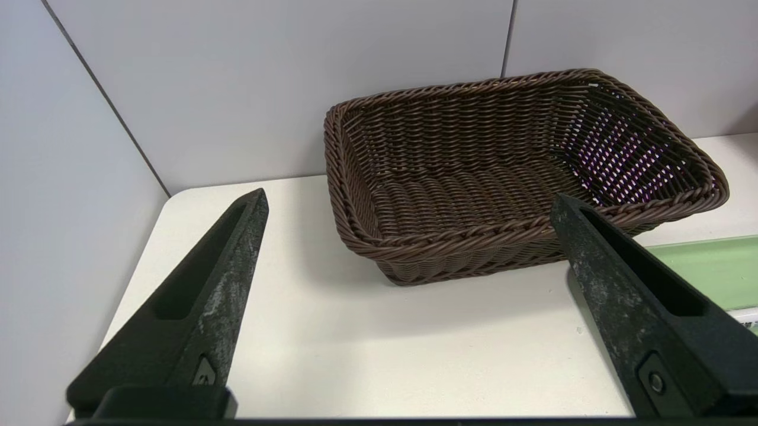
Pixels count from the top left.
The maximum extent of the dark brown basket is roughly 0.296 m.
